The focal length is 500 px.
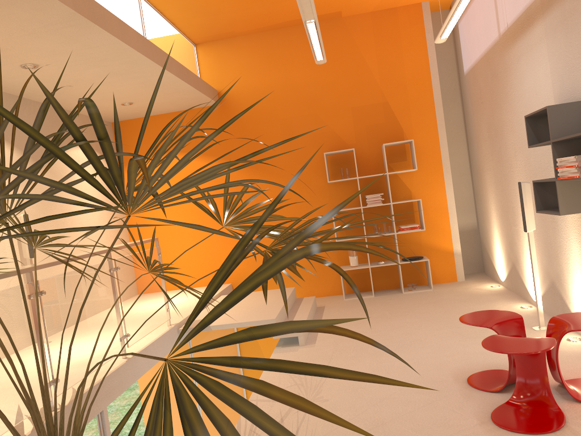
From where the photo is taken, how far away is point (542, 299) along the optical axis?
4.96 metres

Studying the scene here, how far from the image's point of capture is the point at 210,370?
107 cm

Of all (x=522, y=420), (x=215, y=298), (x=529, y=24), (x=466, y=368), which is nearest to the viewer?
(x=522, y=420)

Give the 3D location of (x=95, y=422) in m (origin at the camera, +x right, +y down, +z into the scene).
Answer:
(-1.36, 1.43, 3.52)

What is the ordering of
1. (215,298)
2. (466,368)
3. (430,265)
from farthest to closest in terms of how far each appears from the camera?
1. (430,265)
2. (215,298)
3. (466,368)

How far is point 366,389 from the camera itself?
144 inches

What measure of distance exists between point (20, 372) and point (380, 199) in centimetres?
485

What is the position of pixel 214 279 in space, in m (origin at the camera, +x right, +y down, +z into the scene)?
(-0.18, 0.14, 1.18)

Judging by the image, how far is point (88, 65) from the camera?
4.71 metres

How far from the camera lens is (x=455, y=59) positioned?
287 inches

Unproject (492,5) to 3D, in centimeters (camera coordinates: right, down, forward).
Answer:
(212, -223, 528)

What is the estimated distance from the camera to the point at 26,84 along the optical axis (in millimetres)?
1379

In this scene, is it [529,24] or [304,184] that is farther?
[304,184]

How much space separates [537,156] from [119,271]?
3818 millimetres

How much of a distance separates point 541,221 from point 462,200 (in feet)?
8.87

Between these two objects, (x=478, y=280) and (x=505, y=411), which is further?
(x=478, y=280)

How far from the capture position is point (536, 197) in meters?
4.07

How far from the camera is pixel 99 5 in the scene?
3.90 m

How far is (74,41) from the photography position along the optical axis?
408cm

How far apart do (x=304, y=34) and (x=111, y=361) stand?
5068 millimetres

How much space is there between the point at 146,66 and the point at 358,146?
3.17 m

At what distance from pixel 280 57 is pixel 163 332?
166 inches
